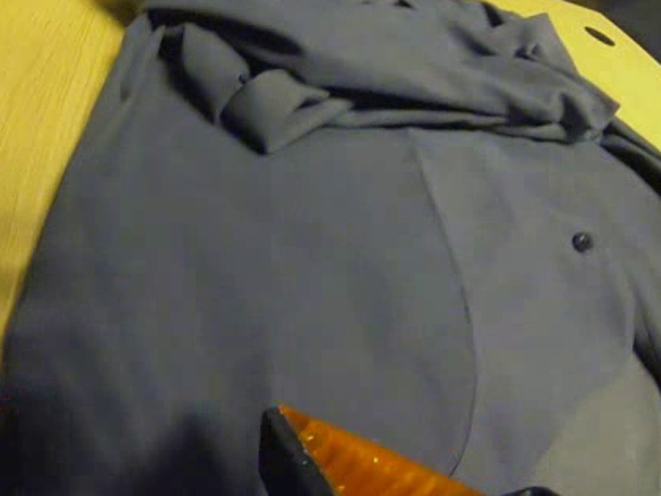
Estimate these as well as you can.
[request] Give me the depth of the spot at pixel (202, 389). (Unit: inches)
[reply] 7.3 inches, roughly.
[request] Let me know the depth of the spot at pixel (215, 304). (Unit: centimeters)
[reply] I'd estimate 21.1 centimeters.
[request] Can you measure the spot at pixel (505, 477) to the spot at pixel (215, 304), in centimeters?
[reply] Roughly 16.3 centimeters.
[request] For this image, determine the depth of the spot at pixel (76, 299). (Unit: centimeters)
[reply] The spot at pixel (76, 299) sits about 19.1 centimeters away.
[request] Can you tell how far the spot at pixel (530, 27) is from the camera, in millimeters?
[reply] 459 millimeters.
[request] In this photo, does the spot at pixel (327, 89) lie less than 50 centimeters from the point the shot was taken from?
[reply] Yes.
